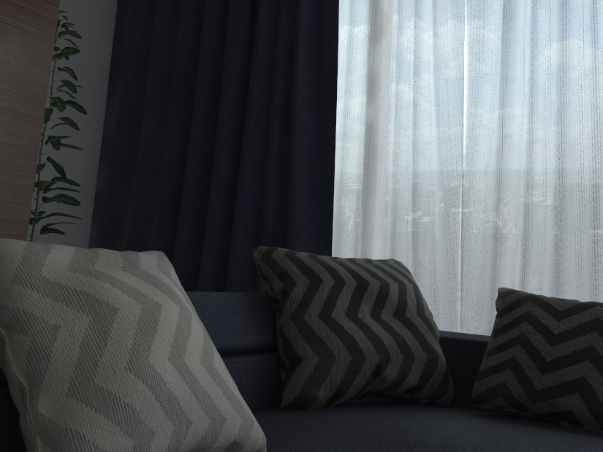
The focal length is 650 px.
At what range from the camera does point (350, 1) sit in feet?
10.3

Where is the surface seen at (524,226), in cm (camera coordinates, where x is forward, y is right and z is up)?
(262, 89, 0)

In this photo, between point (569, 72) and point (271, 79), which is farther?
point (271, 79)

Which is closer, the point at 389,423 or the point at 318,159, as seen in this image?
the point at 389,423

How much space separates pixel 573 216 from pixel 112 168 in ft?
8.25

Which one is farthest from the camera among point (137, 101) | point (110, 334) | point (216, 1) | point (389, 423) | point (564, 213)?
point (137, 101)

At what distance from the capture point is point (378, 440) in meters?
1.47

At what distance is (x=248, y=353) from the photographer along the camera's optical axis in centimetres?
184

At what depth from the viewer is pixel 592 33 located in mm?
2537

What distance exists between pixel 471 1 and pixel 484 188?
854mm

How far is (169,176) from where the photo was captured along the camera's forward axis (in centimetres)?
353

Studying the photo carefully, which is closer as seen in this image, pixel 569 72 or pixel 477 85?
pixel 569 72

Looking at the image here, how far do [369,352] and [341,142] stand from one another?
147 cm

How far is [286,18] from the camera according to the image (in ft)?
10.7

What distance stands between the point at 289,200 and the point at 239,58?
847 millimetres

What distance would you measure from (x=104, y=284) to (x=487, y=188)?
199 centimetres

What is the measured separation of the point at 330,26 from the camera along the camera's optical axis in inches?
123

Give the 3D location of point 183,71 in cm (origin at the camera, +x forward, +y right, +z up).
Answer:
(357, -67, 87)

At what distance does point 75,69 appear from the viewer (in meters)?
3.68

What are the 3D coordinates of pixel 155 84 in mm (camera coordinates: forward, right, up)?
(3664, -847, 818)

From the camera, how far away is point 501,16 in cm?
278

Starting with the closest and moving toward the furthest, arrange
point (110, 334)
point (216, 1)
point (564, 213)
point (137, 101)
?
point (110, 334) → point (564, 213) → point (216, 1) → point (137, 101)

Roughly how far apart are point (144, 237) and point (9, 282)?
260 centimetres
